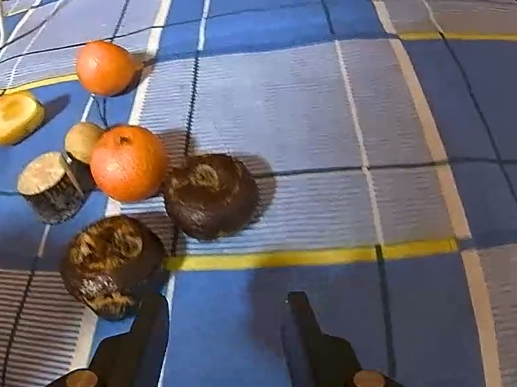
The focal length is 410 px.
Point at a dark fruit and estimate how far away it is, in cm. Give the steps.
Pixel: (112, 259)
Endpoints: (78, 301), (148, 226)
Size in pixels = sqrt((148 - 78)^2 + (301 - 226)^2) = 103 px
True size: about 4.5 cm
Depth = focal length * true size / size in pixels = 410 * 4.5 / 103 = 17.9 cm
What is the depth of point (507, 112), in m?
0.195
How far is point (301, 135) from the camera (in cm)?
21.5
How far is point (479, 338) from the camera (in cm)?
13.4
